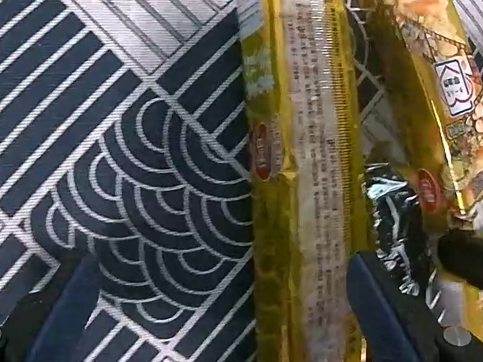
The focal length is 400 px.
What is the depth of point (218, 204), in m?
0.153
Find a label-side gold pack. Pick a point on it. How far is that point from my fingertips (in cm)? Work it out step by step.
Where the fingertips would meet: pixel (219, 252), depth ≈ 13.1 cm
Label-side gold pack: pixel (301, 97), depth ≈ 13.2 cm
Forward = object depth - fingertip depth = 13.2 - 13.1 = 0.1 cm
Right of the fingertips ≈ 2.7 cm
Down from the fingertips ≈ -5.2 cm
Distance = √(forward² + right² + down²) = √(0.1² + 2.7² + (-5.2)²) = 5.9 cm
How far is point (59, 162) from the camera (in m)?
0.135
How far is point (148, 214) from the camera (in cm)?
14.4
